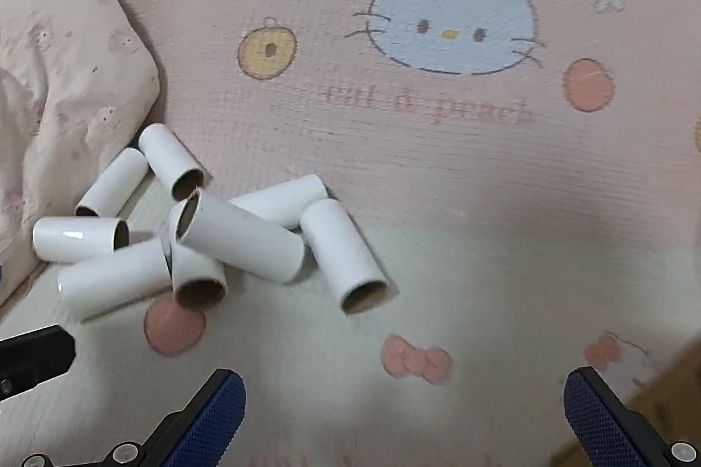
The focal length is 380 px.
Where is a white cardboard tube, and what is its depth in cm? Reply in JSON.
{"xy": [349, 268], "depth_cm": 28.9}
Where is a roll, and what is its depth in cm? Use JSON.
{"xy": [173, 165], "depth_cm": 32.1}
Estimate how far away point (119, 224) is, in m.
0.257
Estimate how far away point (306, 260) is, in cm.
31.5
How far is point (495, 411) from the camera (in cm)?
24.8
